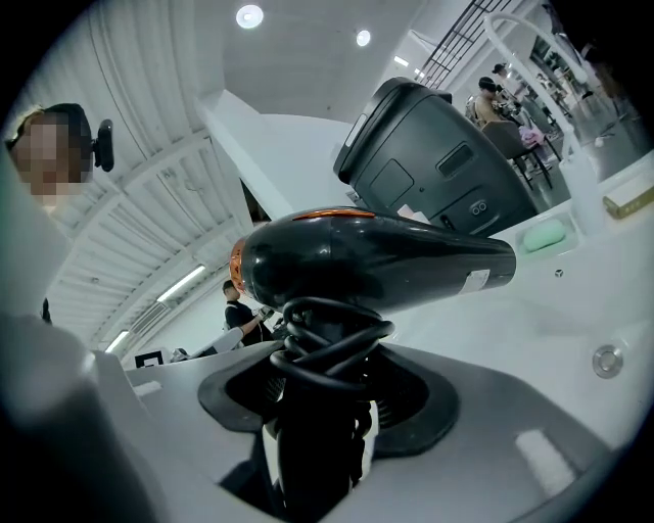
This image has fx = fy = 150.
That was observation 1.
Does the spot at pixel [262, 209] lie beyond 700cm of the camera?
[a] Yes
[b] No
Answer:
b
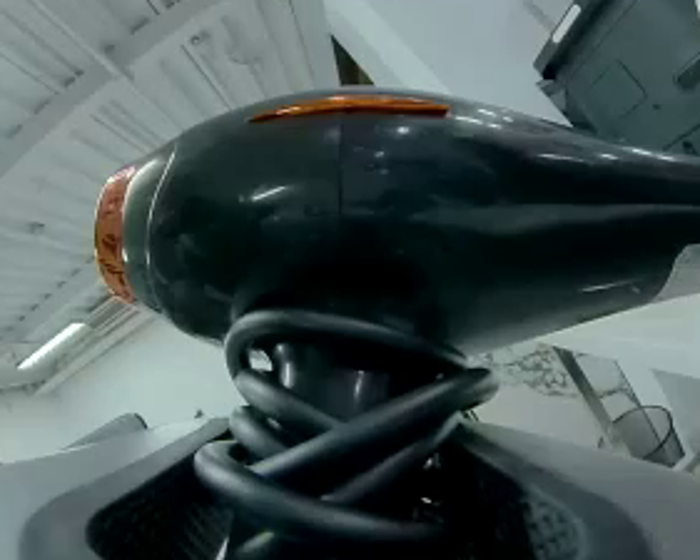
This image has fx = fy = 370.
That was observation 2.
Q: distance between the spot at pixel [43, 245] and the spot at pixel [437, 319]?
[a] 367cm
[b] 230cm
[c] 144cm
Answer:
a
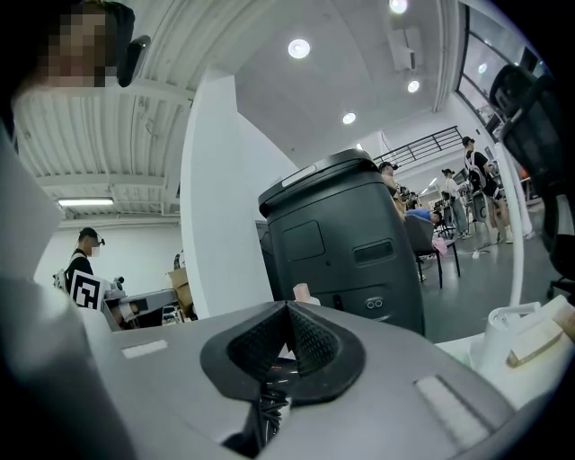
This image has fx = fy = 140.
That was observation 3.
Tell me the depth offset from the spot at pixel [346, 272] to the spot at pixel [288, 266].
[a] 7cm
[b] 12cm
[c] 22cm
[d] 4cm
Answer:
b
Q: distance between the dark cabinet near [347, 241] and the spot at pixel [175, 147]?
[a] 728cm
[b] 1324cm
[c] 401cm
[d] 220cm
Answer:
d
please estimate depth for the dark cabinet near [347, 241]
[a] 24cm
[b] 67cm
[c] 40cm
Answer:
c
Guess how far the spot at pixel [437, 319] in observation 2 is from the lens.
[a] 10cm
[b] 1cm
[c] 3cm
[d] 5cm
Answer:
a
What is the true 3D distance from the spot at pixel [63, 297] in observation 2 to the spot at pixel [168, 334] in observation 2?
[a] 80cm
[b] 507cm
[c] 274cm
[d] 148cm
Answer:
d
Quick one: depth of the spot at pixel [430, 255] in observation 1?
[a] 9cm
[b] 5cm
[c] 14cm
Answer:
a
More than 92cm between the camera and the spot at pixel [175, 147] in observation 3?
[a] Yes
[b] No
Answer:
a
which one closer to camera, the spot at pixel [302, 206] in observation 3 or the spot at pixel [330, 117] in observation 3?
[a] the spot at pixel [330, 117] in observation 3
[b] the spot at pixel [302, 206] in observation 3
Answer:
b
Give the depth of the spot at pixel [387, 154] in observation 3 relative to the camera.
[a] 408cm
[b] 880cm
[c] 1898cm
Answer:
a
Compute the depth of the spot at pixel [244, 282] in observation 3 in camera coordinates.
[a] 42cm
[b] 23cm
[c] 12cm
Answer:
a
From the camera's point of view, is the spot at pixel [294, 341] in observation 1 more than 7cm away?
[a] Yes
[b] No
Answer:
a
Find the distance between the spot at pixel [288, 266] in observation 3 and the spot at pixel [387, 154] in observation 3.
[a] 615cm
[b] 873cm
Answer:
a
